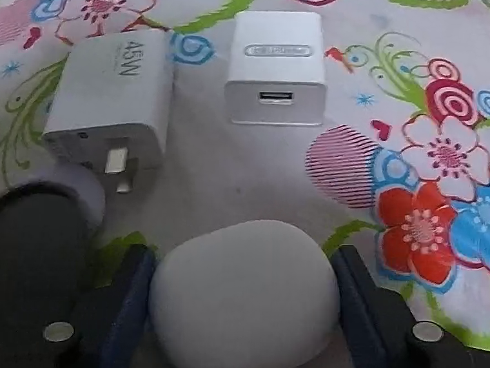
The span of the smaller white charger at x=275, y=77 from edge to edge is 1.4 inches.
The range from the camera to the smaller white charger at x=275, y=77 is 5.6 inches.
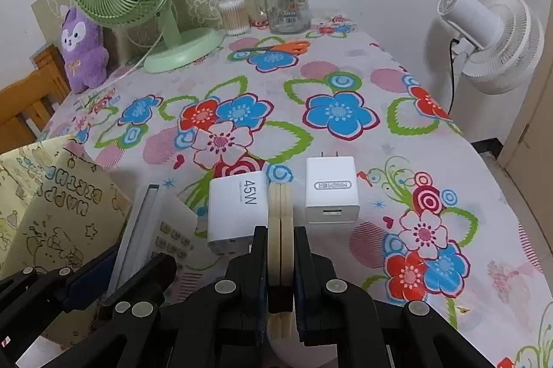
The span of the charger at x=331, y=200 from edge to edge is 1.5 inches.
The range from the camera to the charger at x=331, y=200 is 7.1 inches.
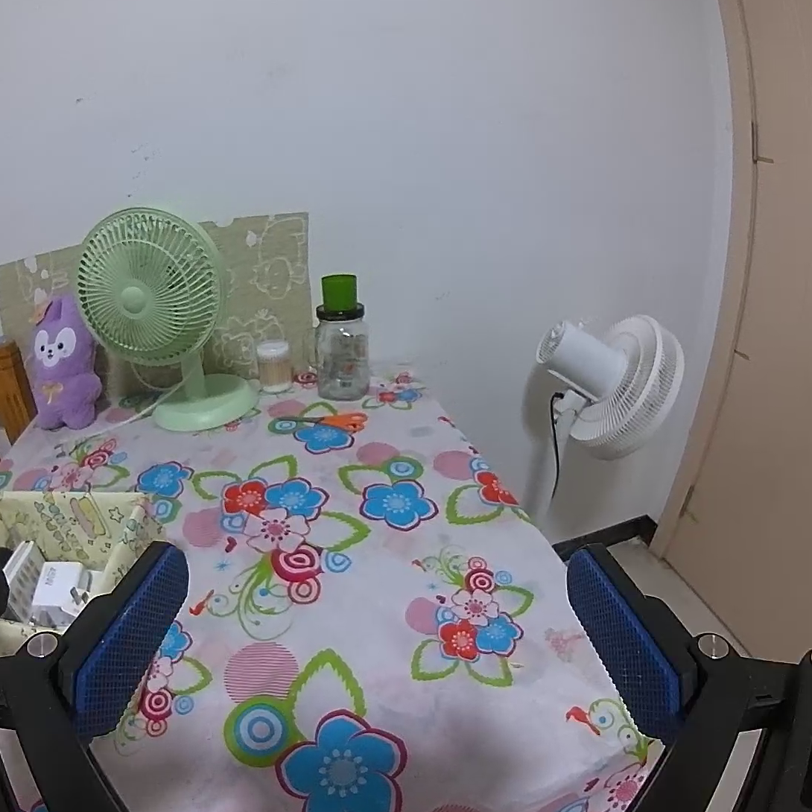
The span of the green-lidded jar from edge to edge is 3.1 inches.
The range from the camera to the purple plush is 24.1 inches.
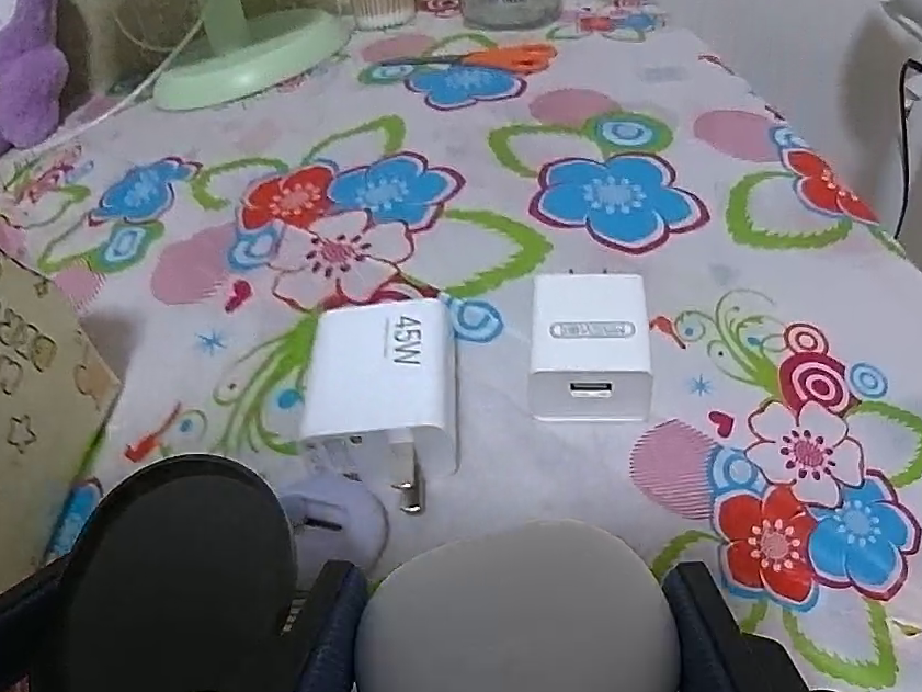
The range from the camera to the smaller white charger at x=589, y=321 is 8.4 inches.
